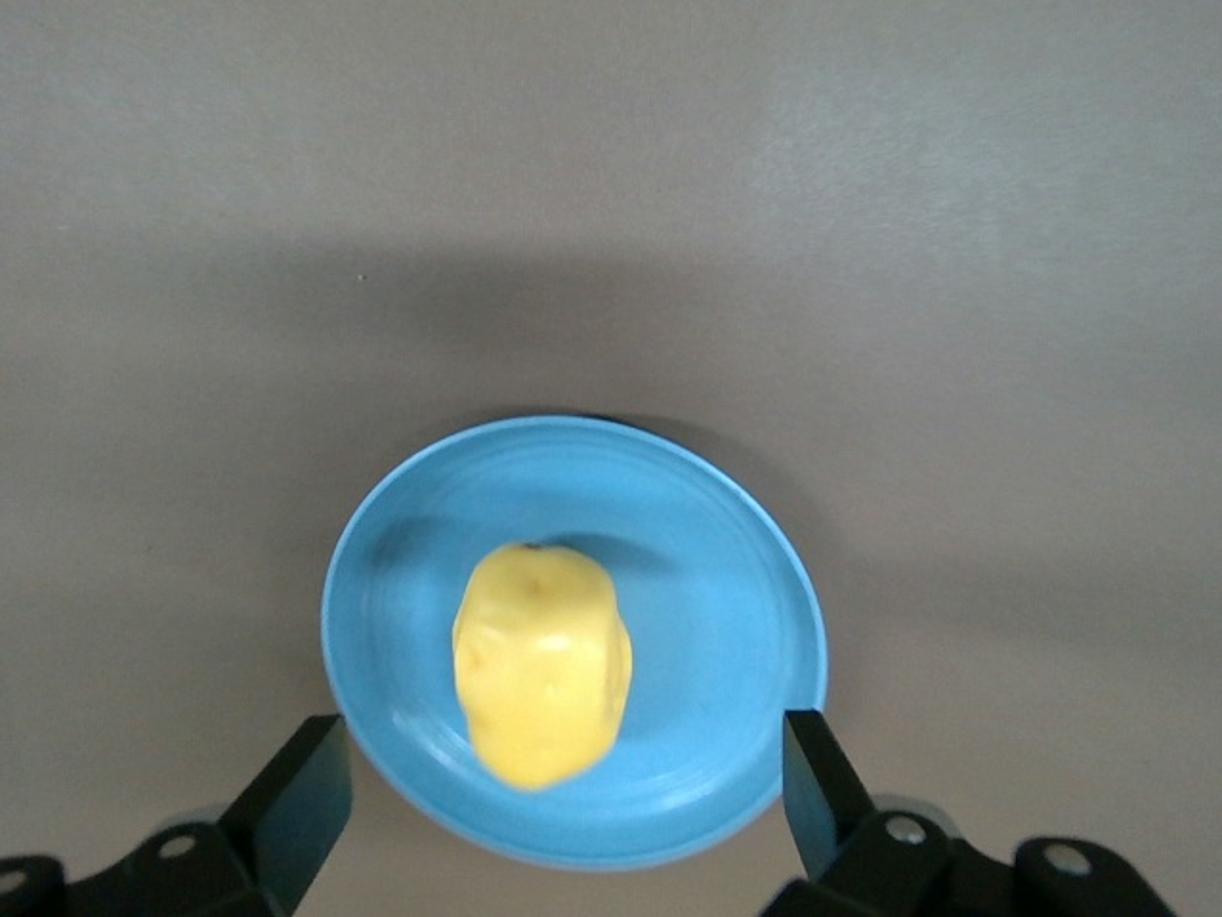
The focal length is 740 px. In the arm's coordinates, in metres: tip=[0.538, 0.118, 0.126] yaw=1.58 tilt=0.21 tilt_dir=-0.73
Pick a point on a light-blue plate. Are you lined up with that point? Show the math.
Light-blue plate: pixel (718, 606)
Spot straight below the gripper: (631, 528)
Error right in the image ≈ 0.034 m
Error up in the image ≈ -0.029 m
Image right, in the arm's axes = (cos(yaw), sin(yaw)) = (cos(1.58), sin(1.58)) = (-0.009, 1.000)
Image up, in the arm's axes = (-sin(yaw), cos(yaw)) = (-1.000, -0.009)
Move = error right × image right + error up × image up = 0.034 × (-0.009, 1.000) + (-0.029) × (-1.000, -0.009) = (0.029, 0.034) m
Goal = tip + move = (0.538, 0.118) + (0.029, 0.034) = (0.567, 0.152) m
Length of the move = √(0.029² + 0.034²) = 0.045 m
Lined up (within 0.02 m)? 0.045 ≥ 0.02, so no
